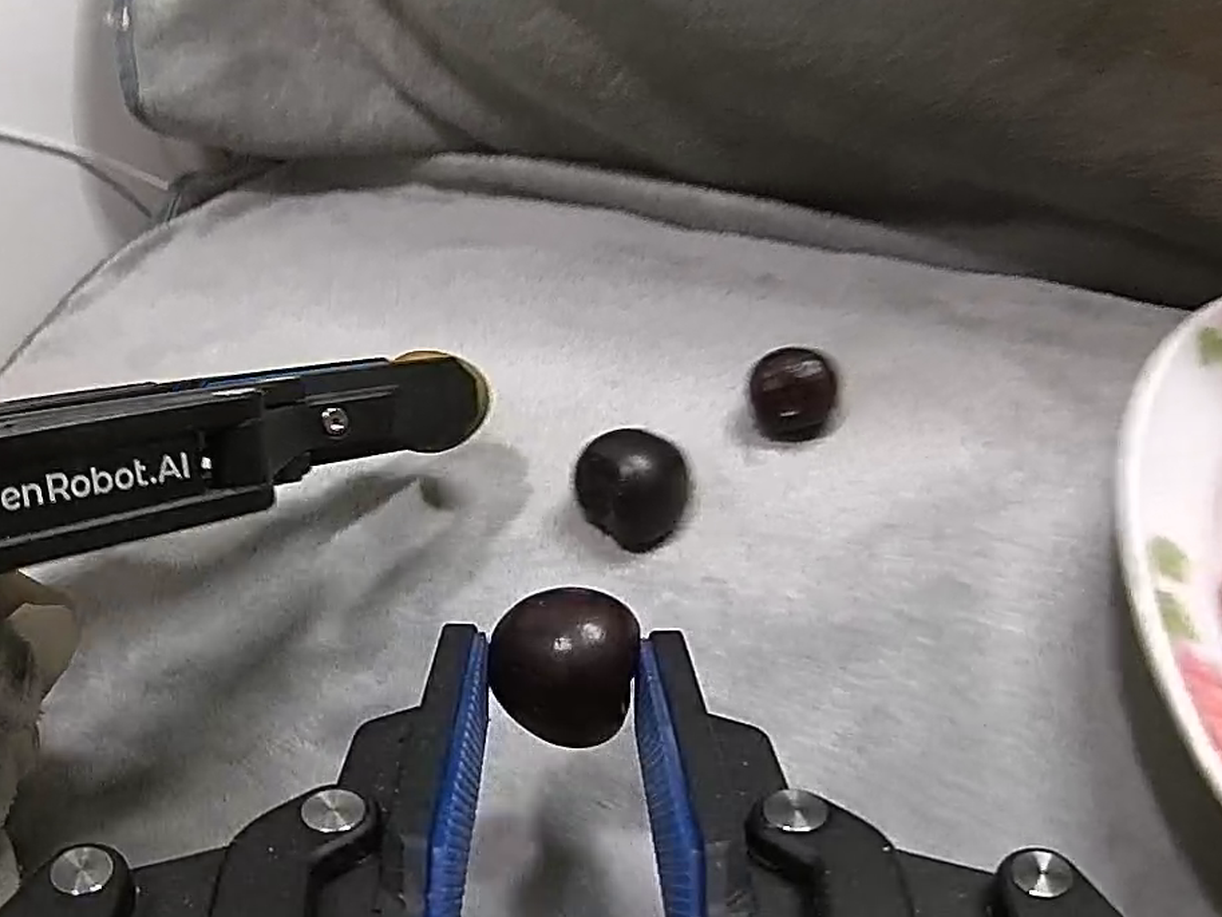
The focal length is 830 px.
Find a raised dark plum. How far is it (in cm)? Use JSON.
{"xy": [565, 663], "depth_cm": 11.9}
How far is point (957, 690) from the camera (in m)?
0.144
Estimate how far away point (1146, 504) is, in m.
0.128
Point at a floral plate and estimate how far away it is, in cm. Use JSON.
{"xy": [1201, 455], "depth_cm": 13.9}
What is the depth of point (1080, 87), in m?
0.167
